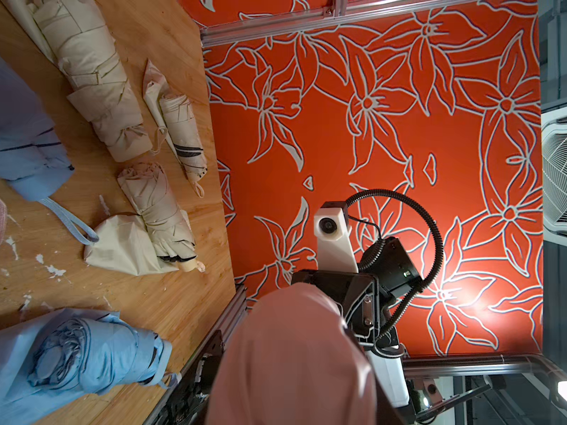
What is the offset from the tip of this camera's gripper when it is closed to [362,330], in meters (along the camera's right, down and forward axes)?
(0.081, 0.074, 0.166)

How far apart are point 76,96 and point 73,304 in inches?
8.67

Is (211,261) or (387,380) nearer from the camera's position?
(387,380)

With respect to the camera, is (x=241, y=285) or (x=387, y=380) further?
(x=241, y=285)

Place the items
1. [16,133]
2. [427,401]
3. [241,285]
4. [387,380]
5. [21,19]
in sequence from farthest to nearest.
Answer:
[241,285] > [21,19] > [16,133] > [387,380] > [427,401]

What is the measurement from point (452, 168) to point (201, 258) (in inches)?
28.57

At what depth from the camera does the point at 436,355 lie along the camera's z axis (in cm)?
74.9

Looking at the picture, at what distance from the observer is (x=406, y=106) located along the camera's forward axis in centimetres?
66.9

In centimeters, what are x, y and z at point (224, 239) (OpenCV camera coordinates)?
(-16.3, 7.0, 69.0)

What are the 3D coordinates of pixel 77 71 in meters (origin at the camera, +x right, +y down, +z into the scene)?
(-0.230, -0.149, 0.279)

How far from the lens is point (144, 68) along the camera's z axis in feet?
1.40

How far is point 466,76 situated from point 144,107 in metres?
0.81

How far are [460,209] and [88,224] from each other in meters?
0.85

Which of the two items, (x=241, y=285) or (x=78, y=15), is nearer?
(x=78, y=15)

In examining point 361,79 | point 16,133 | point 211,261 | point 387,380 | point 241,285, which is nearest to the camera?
point 387,380

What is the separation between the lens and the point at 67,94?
0.963 feet

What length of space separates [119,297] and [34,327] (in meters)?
0.11

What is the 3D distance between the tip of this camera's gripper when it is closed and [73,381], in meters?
0.26

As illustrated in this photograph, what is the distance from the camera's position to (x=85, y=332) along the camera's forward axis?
242 millimetres

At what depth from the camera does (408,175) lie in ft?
2.27

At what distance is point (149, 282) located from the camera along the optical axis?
39.8 cm

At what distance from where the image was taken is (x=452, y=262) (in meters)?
0.70

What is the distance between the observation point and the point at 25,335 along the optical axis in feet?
0.72

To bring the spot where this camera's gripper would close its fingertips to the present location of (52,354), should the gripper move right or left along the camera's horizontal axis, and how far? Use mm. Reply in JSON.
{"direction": "left", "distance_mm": 209}

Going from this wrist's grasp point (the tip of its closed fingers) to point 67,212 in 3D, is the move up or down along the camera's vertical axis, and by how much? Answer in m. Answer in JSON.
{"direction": "up", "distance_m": 0.048}

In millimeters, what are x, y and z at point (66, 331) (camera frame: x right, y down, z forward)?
(-203, 104, 242)

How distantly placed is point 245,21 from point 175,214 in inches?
23.71
